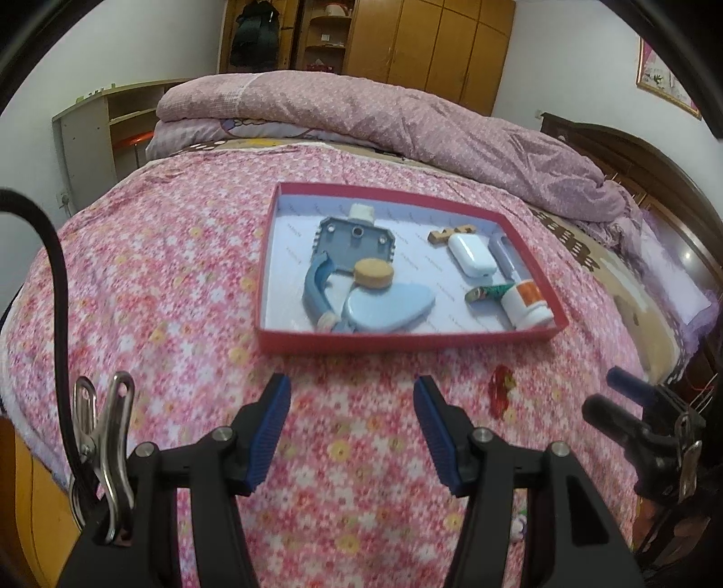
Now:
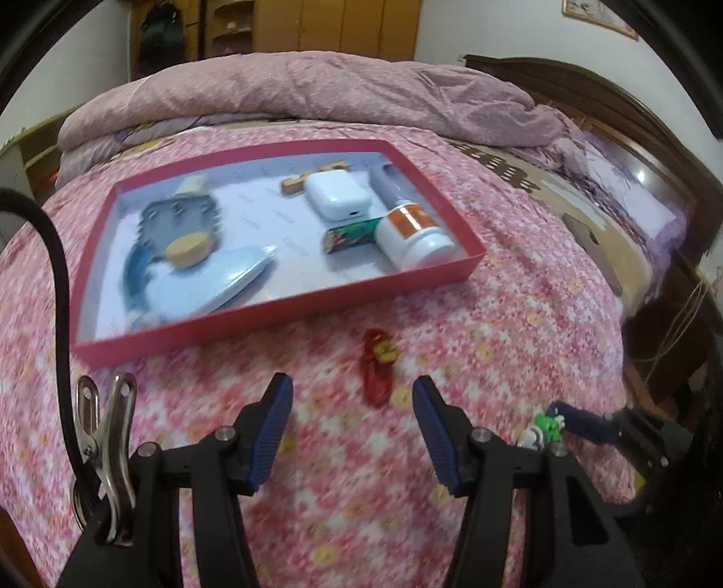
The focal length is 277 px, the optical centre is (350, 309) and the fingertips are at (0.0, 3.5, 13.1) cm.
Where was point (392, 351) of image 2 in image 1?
[512, 382]
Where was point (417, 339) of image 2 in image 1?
[520, 377]
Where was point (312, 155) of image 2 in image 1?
[448, 213]
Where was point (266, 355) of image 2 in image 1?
[431, 370]
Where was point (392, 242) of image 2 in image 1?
[516, 307]
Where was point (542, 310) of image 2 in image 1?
[593, 372]
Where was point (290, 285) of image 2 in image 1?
[447, 322]
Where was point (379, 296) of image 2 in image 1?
[503, 342]
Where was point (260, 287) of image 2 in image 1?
[425, 319]
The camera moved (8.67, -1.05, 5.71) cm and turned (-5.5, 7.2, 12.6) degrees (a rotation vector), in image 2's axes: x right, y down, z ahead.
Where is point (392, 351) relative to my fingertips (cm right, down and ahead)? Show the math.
Same point in image 1: (512, 382)
Lens distortion: too large to triangulate
Estimated depth ≈ 14.6 cm
Right of the camera = (x - centre x) × depth / focal length = (392 - 350) × 14.6 / 277 = 2.2 cm
Down from the camera = (y - centre y) × depth / focal length = (351 - 309) × 14.6 / 277 = 2.2 cm
Offset = (right, down, depth) - fingertips = (2.2, 2.2, 14.6) - (0.0, 3.5, 13.1) = (2.2, -1.3, 1.5) cm
Would the fingertips close on that exact spot? no
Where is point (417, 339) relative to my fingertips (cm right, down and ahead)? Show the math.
Same point in image 1: (520, 377)
Lens distortion: too large to triangulate
Estimated depth ≈ 16.6 cm
Right of the camera = (x - centre x) × depth / focal length = (417 - 350) × 16.6 / 277 = 4.0 cm
Down from the camera = (y - centre y) × depth / focal length = (339 - 309) × 16.6 / 277 = 1.8 cm
Offset = (right, down, depth) - fingertips = (4.0, 1.8, 16.6) - (0.0, 3.5, 13.1) = (4.0, -1.7, 3.5) cm
Would the fingertips close on that exact spot? no
